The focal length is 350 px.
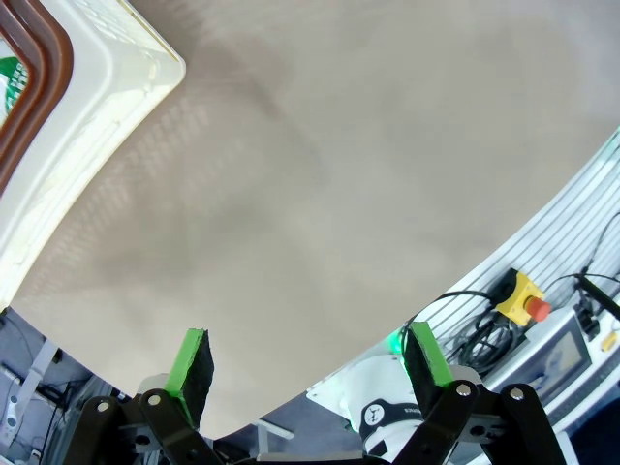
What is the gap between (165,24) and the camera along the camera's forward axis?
0.240 meters

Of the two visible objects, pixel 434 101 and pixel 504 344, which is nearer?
pixel 434 101

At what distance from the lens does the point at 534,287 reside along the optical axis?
0.533 m

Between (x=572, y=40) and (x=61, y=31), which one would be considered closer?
(x=61, y=31)

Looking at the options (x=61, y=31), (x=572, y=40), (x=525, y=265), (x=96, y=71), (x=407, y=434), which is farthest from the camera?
(x=525, y=265)

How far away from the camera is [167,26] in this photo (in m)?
0.241

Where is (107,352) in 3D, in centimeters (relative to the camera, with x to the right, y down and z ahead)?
(-25.8, 14.4, 38.3)

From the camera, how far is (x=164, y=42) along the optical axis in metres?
0.243

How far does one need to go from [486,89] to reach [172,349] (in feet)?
1.480

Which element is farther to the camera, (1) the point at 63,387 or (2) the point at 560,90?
(1) the point at 63,387

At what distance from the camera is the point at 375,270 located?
37.3cm

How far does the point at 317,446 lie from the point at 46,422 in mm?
1893

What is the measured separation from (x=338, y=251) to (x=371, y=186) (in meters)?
0.074

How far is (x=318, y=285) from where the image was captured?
0.372 m

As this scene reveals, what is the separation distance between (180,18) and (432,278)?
370 millimetres

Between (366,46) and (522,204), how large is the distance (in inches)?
9.98

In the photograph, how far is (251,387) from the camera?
43.4cm

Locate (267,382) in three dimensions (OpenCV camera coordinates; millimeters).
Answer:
(-54, 186, 432)

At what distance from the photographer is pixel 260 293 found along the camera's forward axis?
0.368 m

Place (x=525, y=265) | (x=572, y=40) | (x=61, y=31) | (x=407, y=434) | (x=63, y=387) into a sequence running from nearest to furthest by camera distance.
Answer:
(x=61, y=31), (x=572, y=40), (x=407, y=434), (x=525, y=265), (x=63, y=387)

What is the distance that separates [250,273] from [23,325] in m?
1.799

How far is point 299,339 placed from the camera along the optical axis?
40.4 cm

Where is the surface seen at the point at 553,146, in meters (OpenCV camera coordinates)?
(0.285, -0.108, 0.331)
